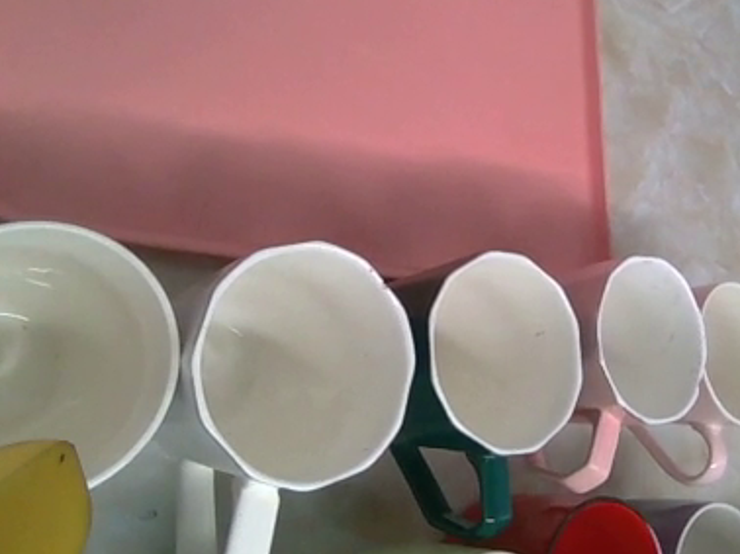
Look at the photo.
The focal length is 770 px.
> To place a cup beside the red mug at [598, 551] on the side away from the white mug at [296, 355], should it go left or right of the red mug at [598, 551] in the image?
Right
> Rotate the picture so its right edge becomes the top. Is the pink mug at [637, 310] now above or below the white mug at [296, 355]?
Above
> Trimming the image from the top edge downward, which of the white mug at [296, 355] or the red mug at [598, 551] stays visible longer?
The red mug
